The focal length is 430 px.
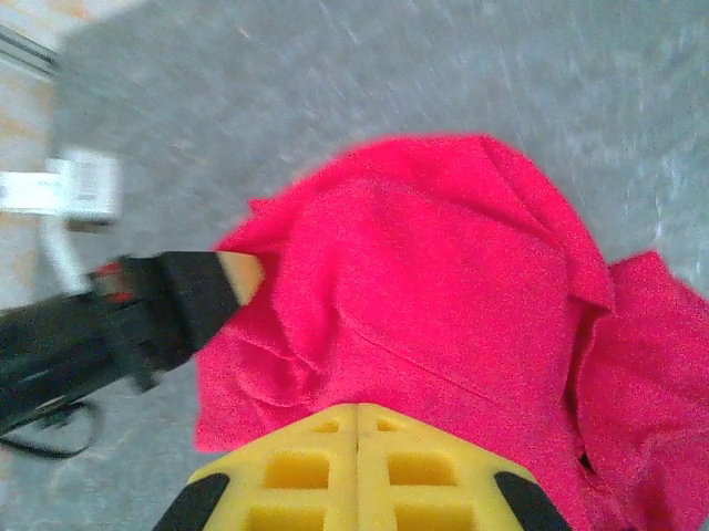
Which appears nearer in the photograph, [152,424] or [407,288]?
[407,288]

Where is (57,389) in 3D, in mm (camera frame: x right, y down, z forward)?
(-147, 62, 208)

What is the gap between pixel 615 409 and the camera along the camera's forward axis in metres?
0.25

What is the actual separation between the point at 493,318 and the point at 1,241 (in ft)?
2.40

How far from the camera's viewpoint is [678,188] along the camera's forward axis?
274 millimetres

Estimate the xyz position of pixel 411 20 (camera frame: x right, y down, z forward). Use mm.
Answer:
(46, -212, 377)

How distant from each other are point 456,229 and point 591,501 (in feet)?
0.54

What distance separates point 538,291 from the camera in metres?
0.25

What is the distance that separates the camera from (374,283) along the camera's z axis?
0.796 feet

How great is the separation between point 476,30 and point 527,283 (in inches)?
8.84

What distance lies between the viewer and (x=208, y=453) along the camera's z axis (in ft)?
1.39

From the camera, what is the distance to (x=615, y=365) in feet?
0.84

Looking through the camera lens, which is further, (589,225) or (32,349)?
(589,225)

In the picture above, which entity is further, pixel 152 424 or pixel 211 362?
pixel 152 424

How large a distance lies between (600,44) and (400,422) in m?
0.33

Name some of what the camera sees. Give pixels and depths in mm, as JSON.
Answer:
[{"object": "red cloth", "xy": [443, 288], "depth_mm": 242}]

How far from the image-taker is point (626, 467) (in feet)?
0.76

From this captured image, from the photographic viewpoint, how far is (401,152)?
322 mm
